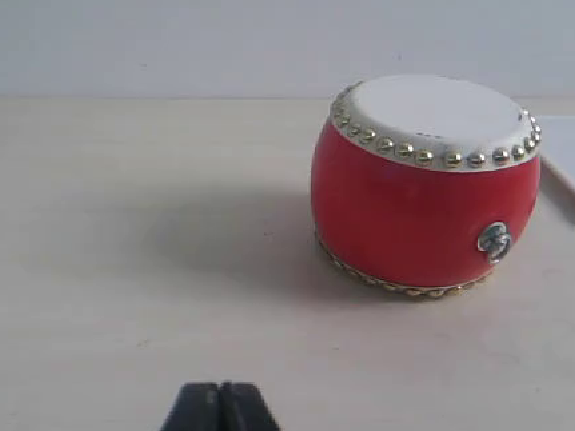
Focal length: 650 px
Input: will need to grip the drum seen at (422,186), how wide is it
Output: ~13.3cm.
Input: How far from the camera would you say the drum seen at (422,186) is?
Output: ~35.6cm.
